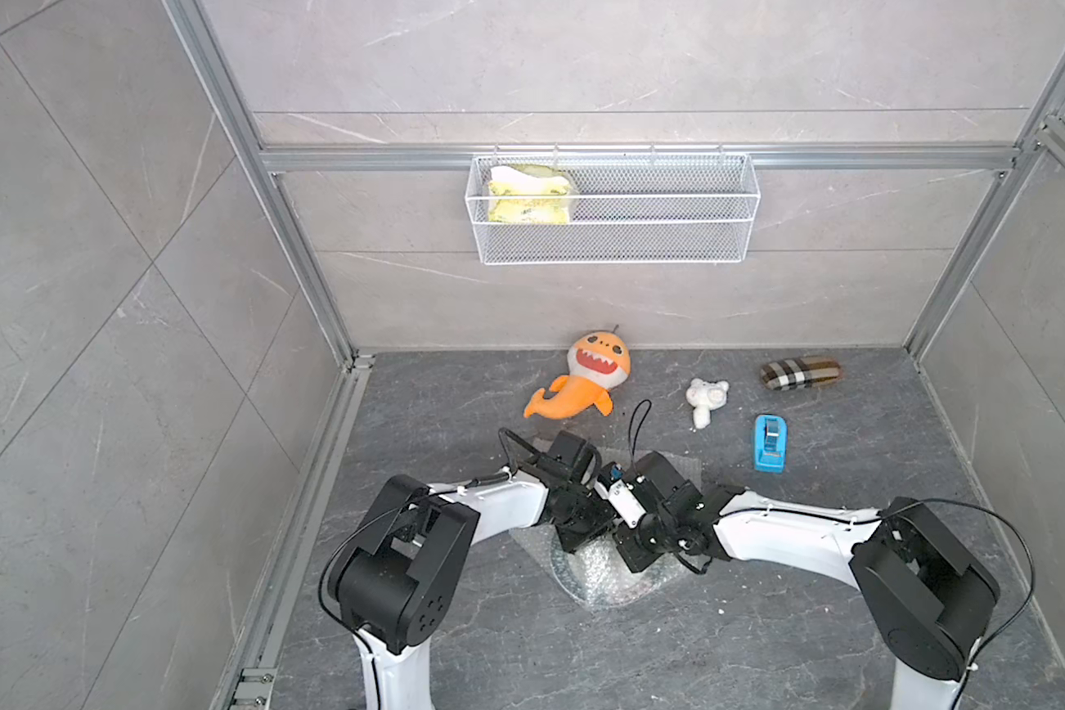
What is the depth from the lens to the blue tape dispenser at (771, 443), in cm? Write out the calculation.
Physical span ≈ 10.9 cm
Opposite edges: (771, 412), (771, 474)
Span in the image = 474 - 412 = 62 px
Focal length ≈ 600 px
Distance = focal length · physical span / span in the image = 600 · 10.9 / 62 = 105.5 cm
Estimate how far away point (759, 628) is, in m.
0.874
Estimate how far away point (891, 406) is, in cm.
114.4
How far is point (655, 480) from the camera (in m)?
0.730
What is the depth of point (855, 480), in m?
1.035
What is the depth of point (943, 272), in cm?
112.0
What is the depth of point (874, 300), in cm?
116.8
